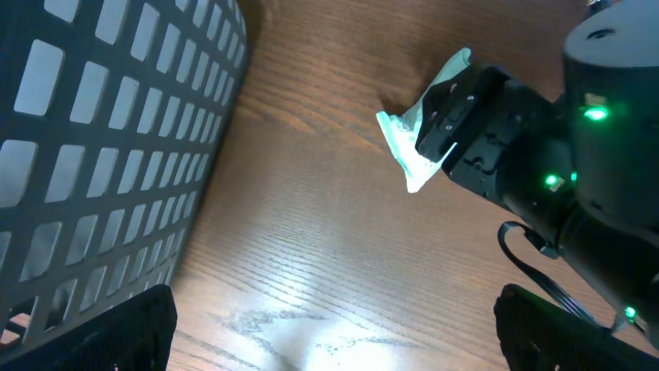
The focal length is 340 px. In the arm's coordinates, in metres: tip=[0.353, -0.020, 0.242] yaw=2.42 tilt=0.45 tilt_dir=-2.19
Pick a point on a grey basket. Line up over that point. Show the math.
Grey basket: at (122, 68)
Going straight down, the gripper lands at: (343, 217)
Gap right in the picture: about -0.103 m
Gap up in the picture: about 0.089 m
Picture right, in the arm's axes = (cos(yaw), sin(yaw)) = (cos(2.42), sin(2.42)) = (-0.751, 0.661)
Picture up, in the arm's axes = (-sin(yaw), cos(yaw)) = (-0.661, -0.751)
Move = gap right * picture right + gap up * picture up = -0.103 * (-0.751, 0.661) + 0.089 * (-0.661, -0.751) = (0.019, -0.135) m
Goal = tip + move = (0.353, -0.020) + (0.019, -0.135) = (0.372, -0.155) m
Length of the move = sqrt(0.019^2 + (-0.135)^2) = 0.136 m
Lined up before the move (within 0.02 m)? 0.136 >= 0.02, so no
